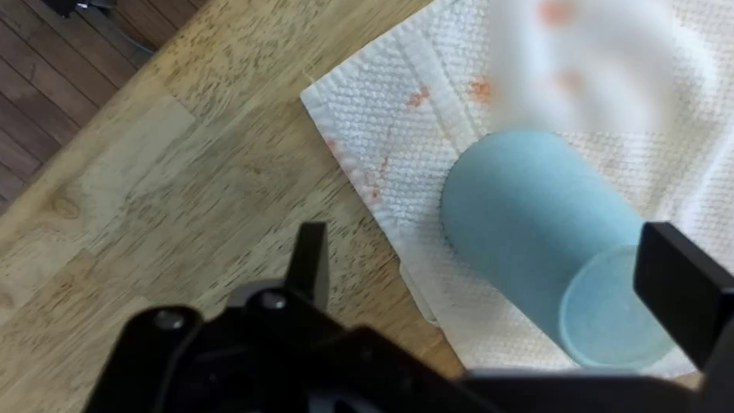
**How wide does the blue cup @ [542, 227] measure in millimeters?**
~65 mm

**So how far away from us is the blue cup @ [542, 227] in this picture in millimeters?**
~238 mm

